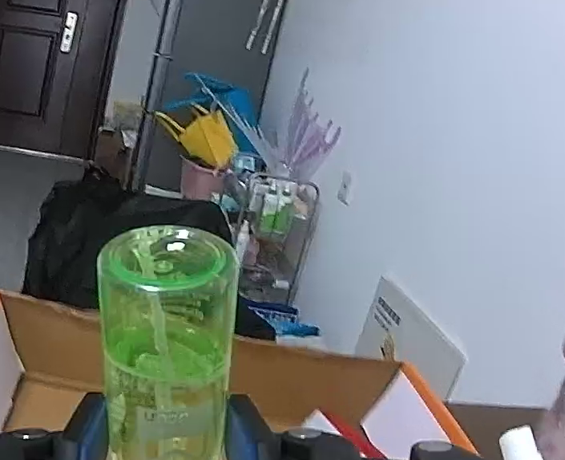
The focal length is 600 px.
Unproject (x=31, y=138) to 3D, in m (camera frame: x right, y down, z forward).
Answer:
(-1.934, -0.735, 4.359)

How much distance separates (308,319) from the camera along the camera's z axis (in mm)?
1964

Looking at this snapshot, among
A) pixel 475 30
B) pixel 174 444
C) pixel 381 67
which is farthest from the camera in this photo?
pixel 381 67

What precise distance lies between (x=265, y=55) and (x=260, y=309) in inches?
58.34

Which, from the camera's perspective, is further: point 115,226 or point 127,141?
point 127,141

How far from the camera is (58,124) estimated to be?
439.7 centimetres

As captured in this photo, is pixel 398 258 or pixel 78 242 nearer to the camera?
pixel 78 242

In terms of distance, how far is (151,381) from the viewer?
0.382 feet

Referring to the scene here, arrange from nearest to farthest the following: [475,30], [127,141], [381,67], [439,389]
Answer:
[439,389] → [475,30] → [381,67] → [127,141]

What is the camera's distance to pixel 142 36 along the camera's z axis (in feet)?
14.410

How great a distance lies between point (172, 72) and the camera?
2832mm

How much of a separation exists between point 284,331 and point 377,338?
1.298 ft

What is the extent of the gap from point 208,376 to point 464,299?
3.857 feet

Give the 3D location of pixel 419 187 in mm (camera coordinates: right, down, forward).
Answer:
(345, -107, 1476)

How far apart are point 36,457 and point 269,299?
6.613 ft

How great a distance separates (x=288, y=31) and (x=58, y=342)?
8.463ft

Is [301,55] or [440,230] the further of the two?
[301,55]

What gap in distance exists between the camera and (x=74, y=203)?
4.545 ft

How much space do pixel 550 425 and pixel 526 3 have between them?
0.928m

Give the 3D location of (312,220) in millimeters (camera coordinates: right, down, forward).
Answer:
(105, -33, 2067)

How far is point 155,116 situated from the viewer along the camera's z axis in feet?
9.012

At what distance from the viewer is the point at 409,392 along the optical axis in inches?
18.14

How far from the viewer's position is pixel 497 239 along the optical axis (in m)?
1.149
